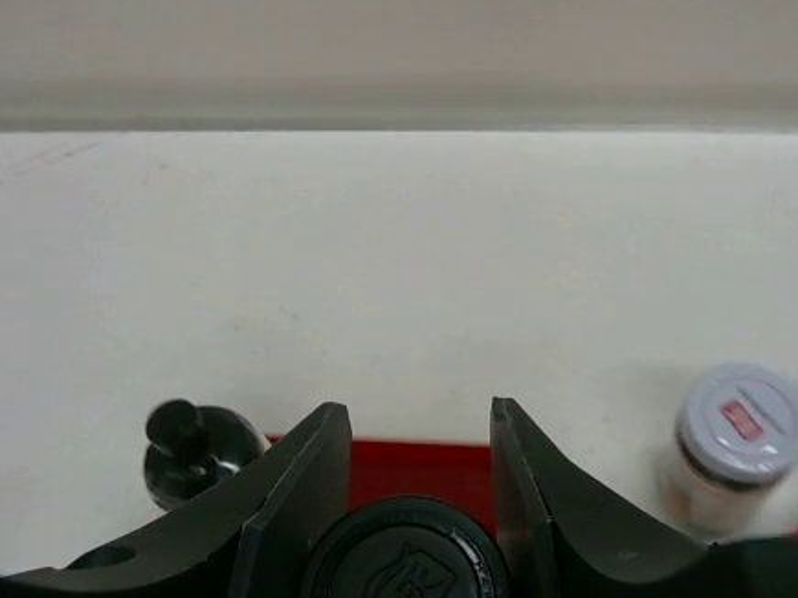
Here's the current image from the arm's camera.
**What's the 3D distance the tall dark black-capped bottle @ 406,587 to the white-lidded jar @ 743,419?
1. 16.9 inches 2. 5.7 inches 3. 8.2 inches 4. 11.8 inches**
4. 11.8 inches

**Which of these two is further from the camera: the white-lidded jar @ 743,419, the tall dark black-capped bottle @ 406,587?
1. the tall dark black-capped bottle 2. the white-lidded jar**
2. the white-lidded jar

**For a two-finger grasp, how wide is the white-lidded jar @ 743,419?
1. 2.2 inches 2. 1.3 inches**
1. 2.2 inches

